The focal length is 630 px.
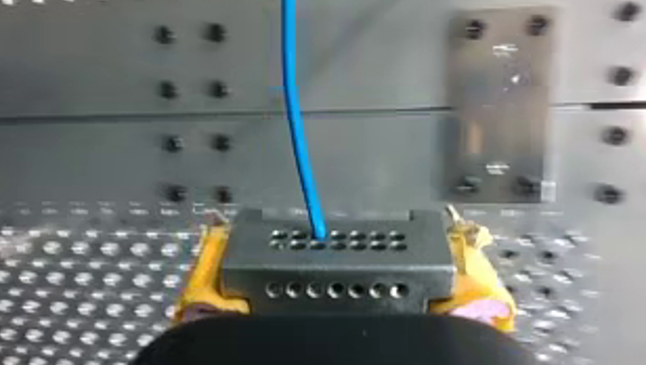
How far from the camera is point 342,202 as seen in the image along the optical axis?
1.186ft

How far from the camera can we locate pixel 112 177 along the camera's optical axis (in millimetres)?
389

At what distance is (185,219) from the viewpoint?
15.07 inches

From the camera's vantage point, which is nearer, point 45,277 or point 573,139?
point 573,139

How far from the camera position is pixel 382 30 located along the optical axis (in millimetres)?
347

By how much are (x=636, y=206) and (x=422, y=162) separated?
0.114 m

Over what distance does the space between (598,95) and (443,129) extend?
0.263ft

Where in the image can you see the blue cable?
(294, 89)

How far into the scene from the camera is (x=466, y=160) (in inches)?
13.47

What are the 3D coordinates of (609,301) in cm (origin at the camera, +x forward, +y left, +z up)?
(35.0, -16.2, -6.7)

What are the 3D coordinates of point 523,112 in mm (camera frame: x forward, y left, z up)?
(334, -106, 37)

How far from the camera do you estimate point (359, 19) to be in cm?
34.9

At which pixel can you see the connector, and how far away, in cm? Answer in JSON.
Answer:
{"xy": [334, 261], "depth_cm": 11.5}

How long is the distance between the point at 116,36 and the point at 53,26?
41mm

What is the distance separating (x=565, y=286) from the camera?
0.354m

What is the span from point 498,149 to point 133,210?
219 millimetres

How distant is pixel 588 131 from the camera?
1.079ft

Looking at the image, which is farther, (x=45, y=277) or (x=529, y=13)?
(x=45, y=277)
